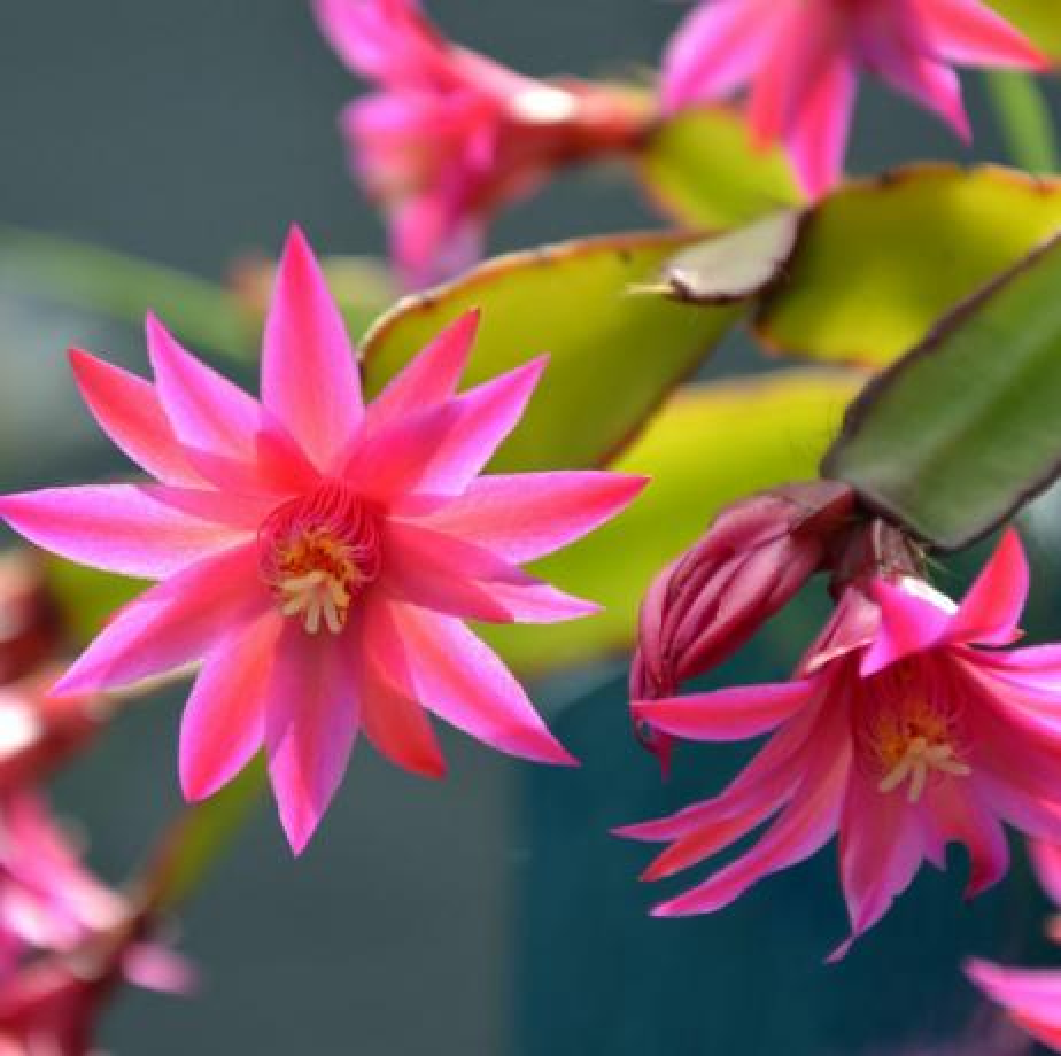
the flower center @ (x=320, y=554) - width - 0.8cm.
required jaw opening for the pale pink petal @ (x=308, y=359) - 0.6cm.
